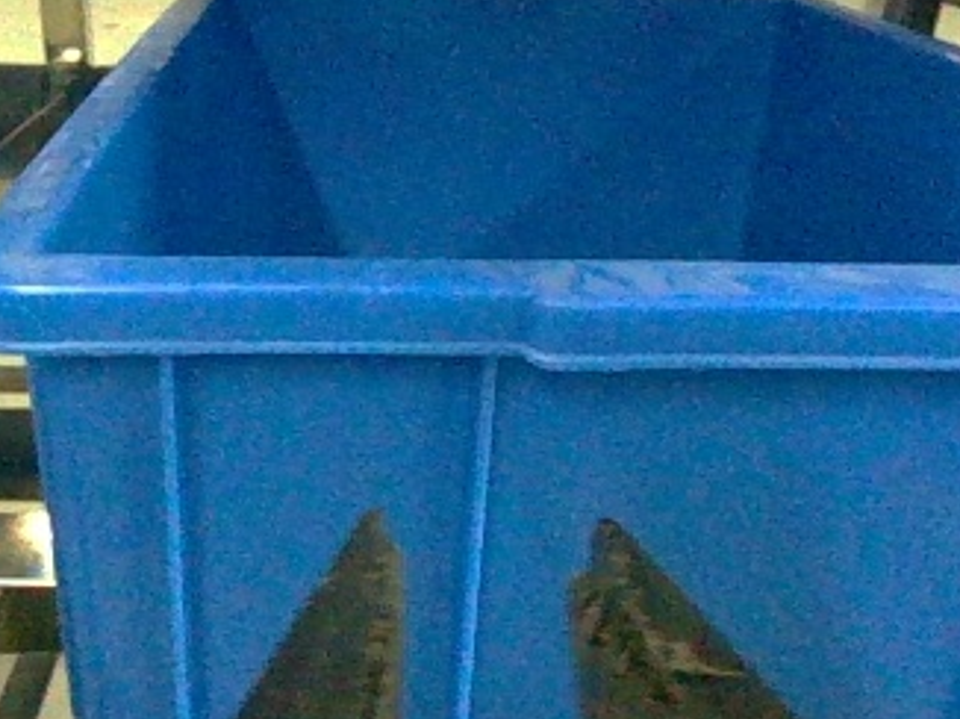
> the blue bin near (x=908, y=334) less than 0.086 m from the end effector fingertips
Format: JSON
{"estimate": false}
